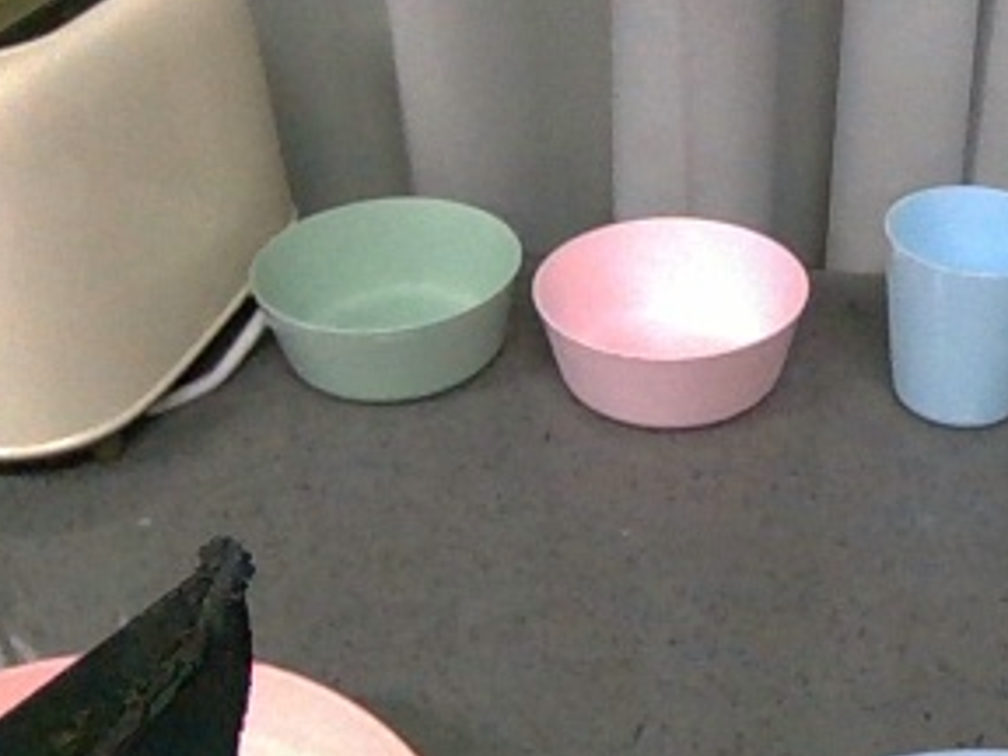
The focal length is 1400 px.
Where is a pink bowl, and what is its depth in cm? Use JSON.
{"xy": [670, 313], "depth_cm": 63.3}
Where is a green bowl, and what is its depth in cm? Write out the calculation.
Location: (379, 295)
Edges: (257, 299), (509, 299)
Apparent span = 509 - 257 = 252 px
Actual span ≈ 11.0 cm
Distance from the camera = focal length * actual span / apparent span = 1400 * 11.0 / 252 = 61.1 cm
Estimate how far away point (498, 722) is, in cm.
44.1
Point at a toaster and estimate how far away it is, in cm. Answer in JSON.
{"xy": [15, 218], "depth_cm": 48.8}
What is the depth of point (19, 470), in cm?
54.6
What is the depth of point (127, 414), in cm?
54.6
